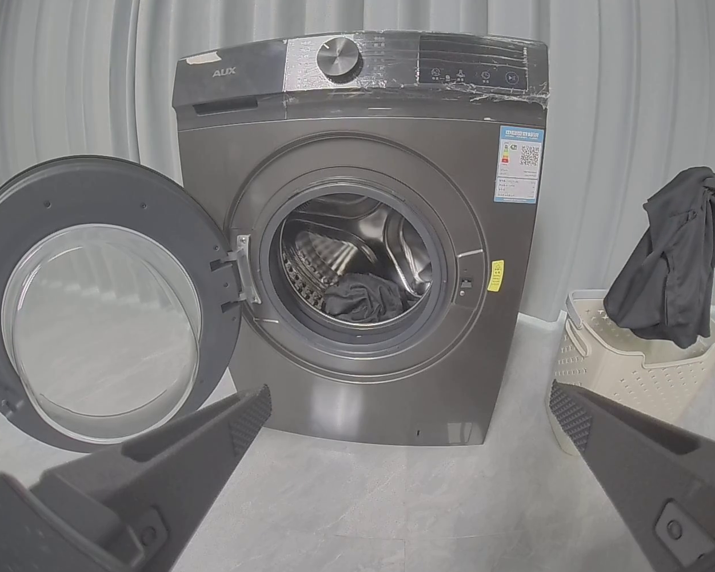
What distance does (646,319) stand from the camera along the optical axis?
360mm

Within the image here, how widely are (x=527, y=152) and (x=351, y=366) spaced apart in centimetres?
49.1

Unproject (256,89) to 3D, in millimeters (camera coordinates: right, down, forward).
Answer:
(-156, -276, 368)

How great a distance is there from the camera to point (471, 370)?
54.4cm

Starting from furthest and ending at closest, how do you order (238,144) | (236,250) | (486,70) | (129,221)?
(236,250) → (238,144) → (129,221) → (486,70)

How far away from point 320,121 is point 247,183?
6.40 inches

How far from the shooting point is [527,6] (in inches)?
21.78

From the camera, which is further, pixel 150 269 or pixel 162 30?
pixel 162 30

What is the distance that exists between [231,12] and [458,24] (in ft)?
2.455

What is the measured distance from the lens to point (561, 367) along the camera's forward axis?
0.643 meters

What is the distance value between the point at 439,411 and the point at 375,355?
7.98 inches

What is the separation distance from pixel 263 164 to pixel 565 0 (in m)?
1.079

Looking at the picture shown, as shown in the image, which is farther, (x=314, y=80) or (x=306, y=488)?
(x=306, y=488)

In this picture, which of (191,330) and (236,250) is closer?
(191,330)

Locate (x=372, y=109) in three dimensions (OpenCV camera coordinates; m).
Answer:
(0.015, -0.239, 0.360)

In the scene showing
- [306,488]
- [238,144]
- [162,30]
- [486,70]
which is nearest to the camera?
[486,70]

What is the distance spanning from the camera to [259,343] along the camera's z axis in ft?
1.973

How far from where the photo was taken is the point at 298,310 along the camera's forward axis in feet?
1.976

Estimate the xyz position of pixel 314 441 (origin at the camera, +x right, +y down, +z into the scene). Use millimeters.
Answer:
(-117, 396, 733)

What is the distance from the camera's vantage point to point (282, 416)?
2.346 feet

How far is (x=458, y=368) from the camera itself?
1.792ft

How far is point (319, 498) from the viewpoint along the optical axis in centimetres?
60.2

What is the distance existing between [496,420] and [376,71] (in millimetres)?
848
